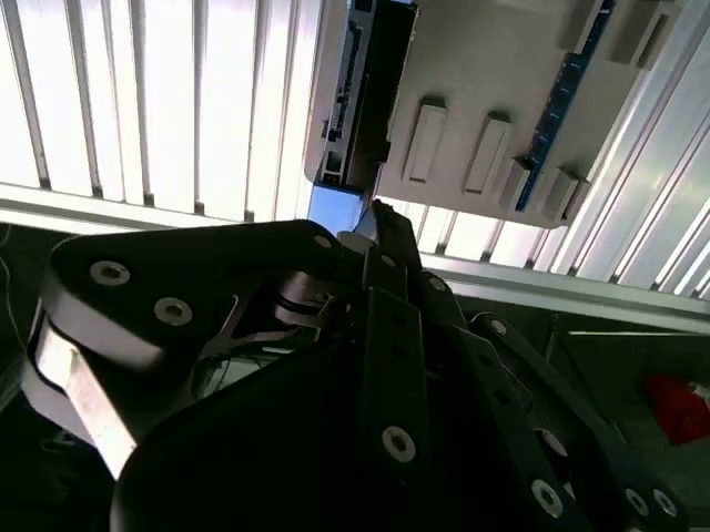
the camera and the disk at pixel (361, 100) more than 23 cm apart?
Nope
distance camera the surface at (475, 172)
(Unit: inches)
12.4
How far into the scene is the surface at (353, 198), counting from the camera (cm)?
17.3
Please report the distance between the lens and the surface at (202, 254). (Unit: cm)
9.1
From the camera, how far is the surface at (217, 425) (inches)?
2.5
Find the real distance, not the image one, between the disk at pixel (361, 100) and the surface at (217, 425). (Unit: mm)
127
